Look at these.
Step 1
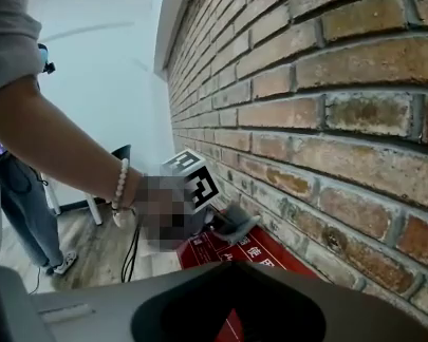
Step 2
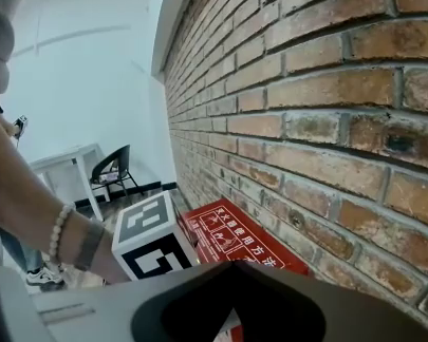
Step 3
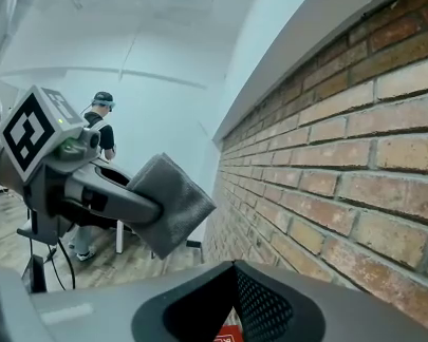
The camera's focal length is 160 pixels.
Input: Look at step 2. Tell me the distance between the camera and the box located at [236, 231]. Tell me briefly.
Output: Roughly 38.4 cm from the viewpoint.
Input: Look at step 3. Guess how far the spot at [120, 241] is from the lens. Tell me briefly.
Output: Approximately 153.1 cm.
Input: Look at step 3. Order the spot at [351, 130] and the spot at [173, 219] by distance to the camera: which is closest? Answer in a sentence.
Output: It looks like the spot at [173, 219] is nearer.
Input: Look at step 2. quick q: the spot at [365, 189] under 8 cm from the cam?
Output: No.
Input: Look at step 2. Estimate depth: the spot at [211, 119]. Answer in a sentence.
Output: It's 62.6 cm away.
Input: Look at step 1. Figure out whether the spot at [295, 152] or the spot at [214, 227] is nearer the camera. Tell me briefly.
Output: Looks like the spot at [295, 152].
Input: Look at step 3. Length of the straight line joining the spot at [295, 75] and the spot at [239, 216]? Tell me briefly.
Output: Roughly 66.2 cm in a straight line.
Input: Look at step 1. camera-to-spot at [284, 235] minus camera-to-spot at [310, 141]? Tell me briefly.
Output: Around 8.7 cm deeper.
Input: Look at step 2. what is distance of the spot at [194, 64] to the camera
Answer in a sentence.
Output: That's 70.6 cm.
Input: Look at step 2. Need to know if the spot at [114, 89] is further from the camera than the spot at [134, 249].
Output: Yes.
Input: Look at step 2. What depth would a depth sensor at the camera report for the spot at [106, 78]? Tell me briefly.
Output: About 161.9 cm from the camera.
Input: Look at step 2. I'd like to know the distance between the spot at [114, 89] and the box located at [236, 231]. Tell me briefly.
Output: Best guess: 211.0 cm.
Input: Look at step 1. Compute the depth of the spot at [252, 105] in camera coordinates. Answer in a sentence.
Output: I'd estimate 34.2 cm.
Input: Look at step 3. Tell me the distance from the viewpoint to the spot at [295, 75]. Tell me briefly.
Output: Somewhere near 48.6 cm.
